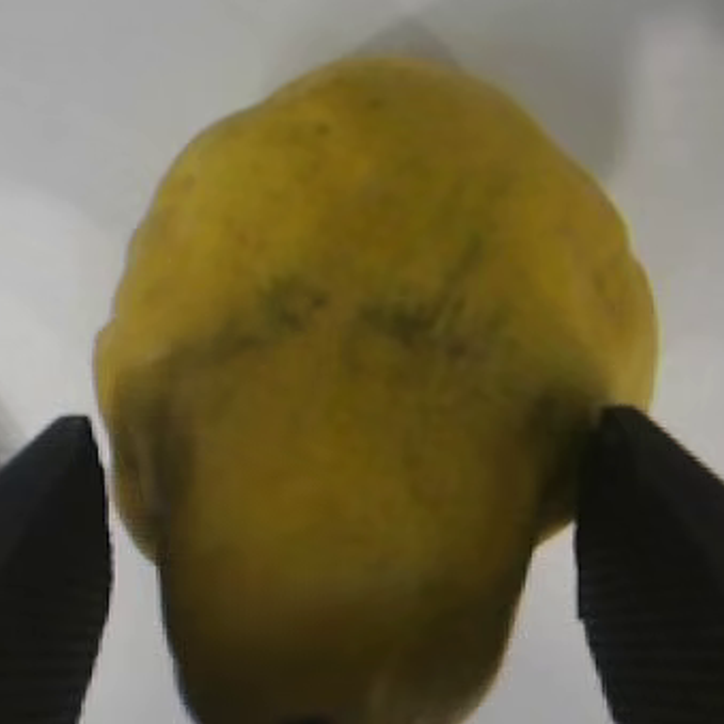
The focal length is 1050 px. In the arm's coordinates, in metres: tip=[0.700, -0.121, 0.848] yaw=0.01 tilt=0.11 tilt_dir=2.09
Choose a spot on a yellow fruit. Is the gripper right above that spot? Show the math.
Yellow fruit: pixel (381, 304)
Spot straight below the gripper: (335, 441)
Error right in the image: about 0.005 m
Error up in the image: about 0.022 m
Image right, in the arm's axes = (cos(yaw), sin(yaw)) = (cos(0.01), sin(0.01)) = (1.000, 0.010)
Image up, in the arm's axes = (-sin(yaw), cos(yaw)) = (-0.010, 1.000)
Move = error right * image right + error up * image up = 0.005 * (1.000, 0.010) + 0.022 * (-0.010, 1.000) = (0.005, 0.022) m
New position = tip + move = (0.700, -0.121) + (0.005, 0.022) = (0.705, -0.099) m
Distance to move = sqrt(0.005^2 + 0.022^2) = 0.023 m
Lined up (within 0.02 m)? 0.023 >= 0.02, so no
